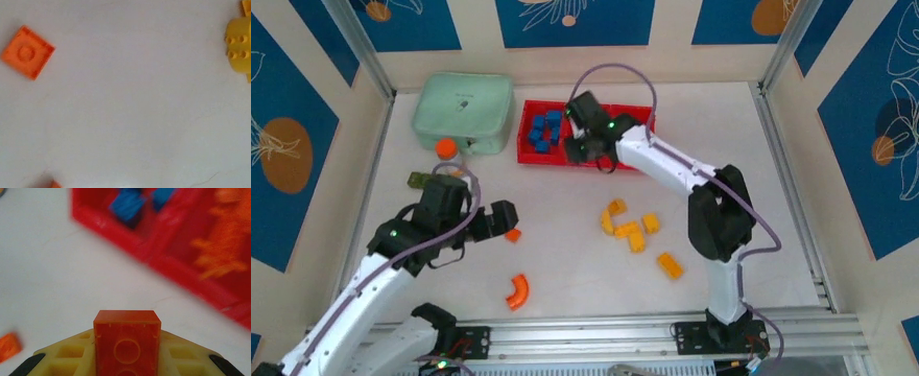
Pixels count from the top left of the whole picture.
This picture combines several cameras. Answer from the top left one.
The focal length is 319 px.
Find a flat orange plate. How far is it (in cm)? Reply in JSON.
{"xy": [27, 51], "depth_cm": 24.9}
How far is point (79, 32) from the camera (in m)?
0.28
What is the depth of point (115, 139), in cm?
28.4
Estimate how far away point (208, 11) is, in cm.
34.4
